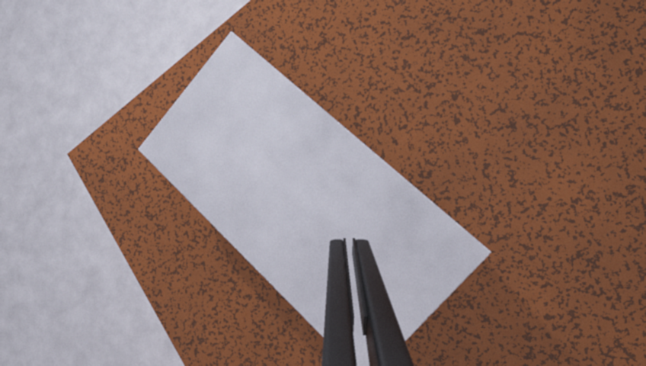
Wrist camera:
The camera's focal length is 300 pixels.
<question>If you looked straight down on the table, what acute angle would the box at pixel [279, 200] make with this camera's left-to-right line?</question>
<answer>42°.</answer>
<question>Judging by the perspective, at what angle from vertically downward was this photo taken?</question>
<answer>11°.</answer>
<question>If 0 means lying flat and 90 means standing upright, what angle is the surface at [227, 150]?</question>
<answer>0°.</answer>
